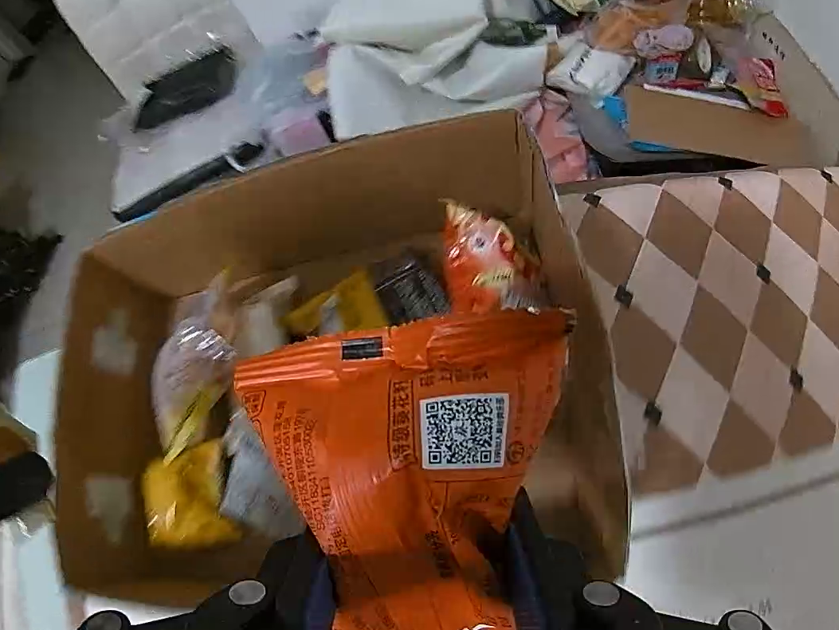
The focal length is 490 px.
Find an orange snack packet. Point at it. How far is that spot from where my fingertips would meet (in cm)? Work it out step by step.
Where the fingertips would meet: at (425, 509), depth ≈ 12.9 cm
Orange snack packet: at (489, 272), depth ≈ 26.8 cm
Forward = object depth - fingertip depth = 26.8 - 12.9 = 13.9 cm
Right of the fingertips ≈ 3.7 cm
Down from the fingertips ≈ -9.2 cm
Distance = √(forward² + right² + down²) = √(13.9² + 3.7² + (-9.2)²) = 17.1 cm
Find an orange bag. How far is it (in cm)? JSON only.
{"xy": [401, 438], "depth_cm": 8.5}
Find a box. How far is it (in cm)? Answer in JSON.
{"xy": [321, 214], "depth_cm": 30.9}
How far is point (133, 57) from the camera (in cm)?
84.7
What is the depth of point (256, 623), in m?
0.071
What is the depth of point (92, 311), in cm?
30.4
